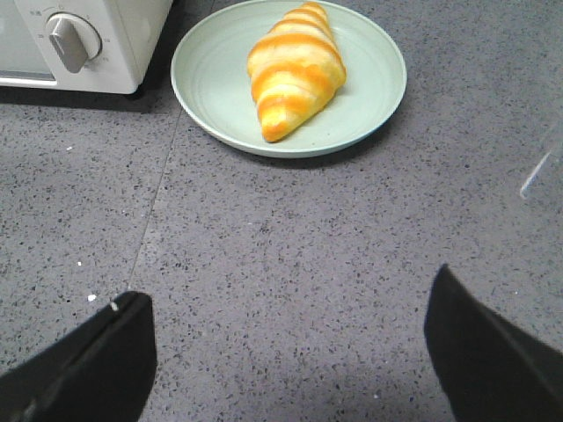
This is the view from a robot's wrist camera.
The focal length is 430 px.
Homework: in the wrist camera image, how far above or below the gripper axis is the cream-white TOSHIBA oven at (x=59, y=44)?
up by 66 mm
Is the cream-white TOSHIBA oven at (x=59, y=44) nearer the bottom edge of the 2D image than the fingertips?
no
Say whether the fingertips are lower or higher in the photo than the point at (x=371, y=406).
higher
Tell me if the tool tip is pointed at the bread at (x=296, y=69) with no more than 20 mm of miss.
no
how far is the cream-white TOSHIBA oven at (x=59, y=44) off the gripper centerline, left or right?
left by 147 mm
